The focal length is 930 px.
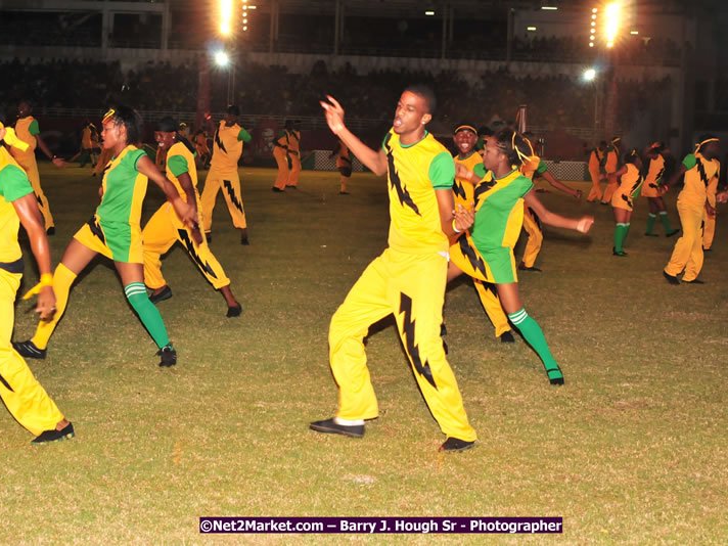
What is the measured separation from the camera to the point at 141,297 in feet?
22.5

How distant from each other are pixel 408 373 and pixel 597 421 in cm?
158

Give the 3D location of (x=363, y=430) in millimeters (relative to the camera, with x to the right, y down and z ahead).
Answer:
(-3, 941, 5516)

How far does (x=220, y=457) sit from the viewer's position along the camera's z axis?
507 centimetres

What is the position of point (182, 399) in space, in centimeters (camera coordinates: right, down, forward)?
(-121, 84, 617)

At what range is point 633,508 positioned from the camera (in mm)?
4527

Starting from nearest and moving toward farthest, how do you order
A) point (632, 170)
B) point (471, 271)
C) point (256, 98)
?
1. point (471, 271)
2. point (632, 170)
3. point (256, 98)

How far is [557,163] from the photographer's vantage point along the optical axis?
124 ft

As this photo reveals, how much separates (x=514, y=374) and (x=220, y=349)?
7.96ft

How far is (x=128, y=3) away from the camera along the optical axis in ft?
159

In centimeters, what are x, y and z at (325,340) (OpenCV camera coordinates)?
(-34, 60, 813)

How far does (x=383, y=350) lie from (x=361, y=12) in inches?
1796

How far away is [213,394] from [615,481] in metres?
2.78

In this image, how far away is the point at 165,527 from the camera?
13.6 feet

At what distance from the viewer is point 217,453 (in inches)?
202

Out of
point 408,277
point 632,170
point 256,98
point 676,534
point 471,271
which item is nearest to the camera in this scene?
point 676,534

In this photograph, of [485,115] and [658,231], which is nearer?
[658,231]

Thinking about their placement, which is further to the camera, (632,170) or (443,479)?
(632,170)

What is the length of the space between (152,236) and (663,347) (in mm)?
4999

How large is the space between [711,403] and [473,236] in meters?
2.10

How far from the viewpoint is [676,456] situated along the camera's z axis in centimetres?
534

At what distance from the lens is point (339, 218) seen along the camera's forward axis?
18.6 metres
